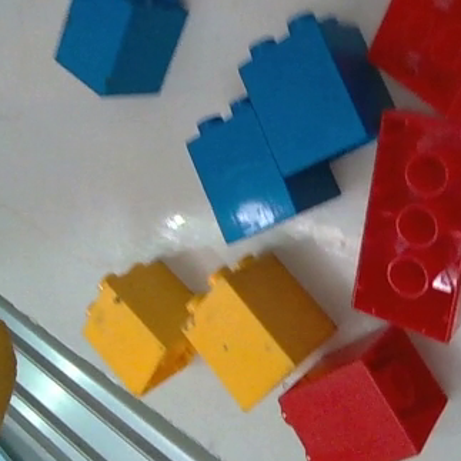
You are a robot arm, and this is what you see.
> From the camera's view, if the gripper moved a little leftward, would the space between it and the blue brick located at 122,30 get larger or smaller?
Smaller.
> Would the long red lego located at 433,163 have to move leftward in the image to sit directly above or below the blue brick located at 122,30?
Yes.
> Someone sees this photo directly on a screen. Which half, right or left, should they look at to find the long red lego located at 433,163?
Right.
